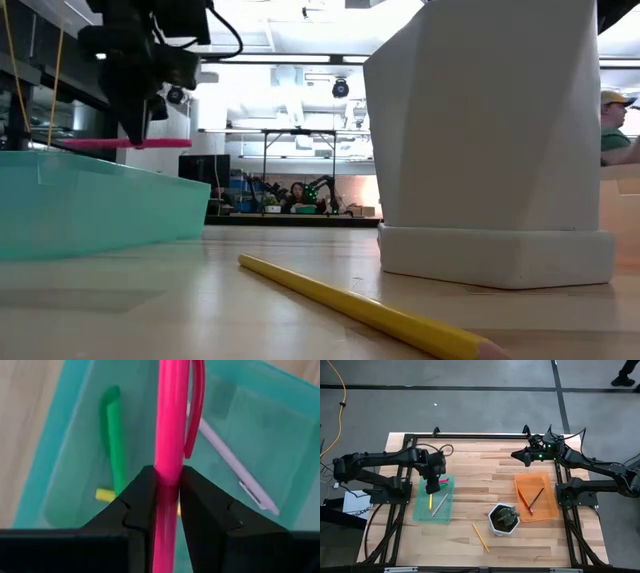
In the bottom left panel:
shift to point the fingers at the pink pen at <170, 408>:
left 0cm, up 3cm
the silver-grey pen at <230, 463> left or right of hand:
right
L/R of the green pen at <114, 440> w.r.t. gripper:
left
